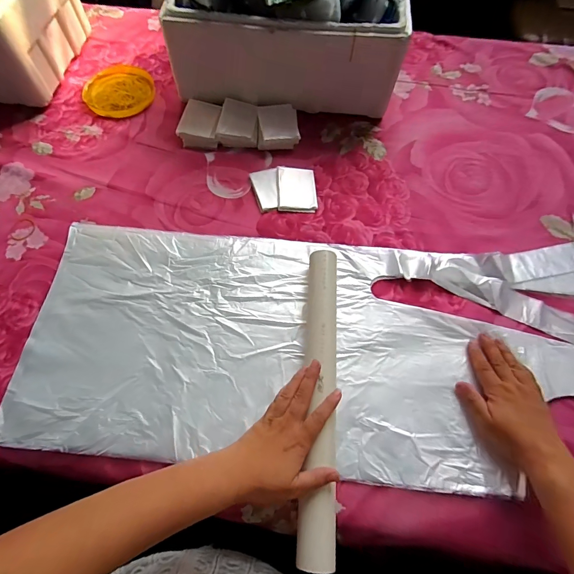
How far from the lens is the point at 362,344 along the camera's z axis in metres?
0.47

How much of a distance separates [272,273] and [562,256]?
16.99 inches

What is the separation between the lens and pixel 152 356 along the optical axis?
45.4 centimetres

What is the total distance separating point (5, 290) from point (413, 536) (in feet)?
2.03

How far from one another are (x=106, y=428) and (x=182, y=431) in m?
0.09

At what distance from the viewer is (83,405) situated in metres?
0.42

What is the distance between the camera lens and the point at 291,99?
0.62 metres

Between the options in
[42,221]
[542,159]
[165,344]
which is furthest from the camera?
[542,159]

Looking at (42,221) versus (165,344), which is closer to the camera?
(165,344)

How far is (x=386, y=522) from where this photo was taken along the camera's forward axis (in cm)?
38.9

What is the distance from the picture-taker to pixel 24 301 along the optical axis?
0.48 metres

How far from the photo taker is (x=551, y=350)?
0.47 metres

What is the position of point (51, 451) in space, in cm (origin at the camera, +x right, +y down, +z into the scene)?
(-28.2, 19.7, 40.2)

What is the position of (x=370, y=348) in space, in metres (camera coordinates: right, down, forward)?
(0.110, 0.081, 0.467)

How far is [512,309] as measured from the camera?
496 millimetres

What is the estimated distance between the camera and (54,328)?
45.9cm

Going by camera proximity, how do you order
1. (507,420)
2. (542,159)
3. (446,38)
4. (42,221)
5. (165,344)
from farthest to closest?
(446,38)
(542,159)
(42,221)
(165,344)
(507,420)

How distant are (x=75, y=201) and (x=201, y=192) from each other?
8.03 inches

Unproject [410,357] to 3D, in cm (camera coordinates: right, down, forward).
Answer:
(16.1, 9.2, 46.3)

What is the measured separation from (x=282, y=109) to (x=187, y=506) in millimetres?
608

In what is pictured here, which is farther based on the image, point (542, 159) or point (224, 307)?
point (542, 159)

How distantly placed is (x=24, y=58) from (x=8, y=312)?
43.2 centimetres

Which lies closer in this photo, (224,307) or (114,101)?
(224,307)
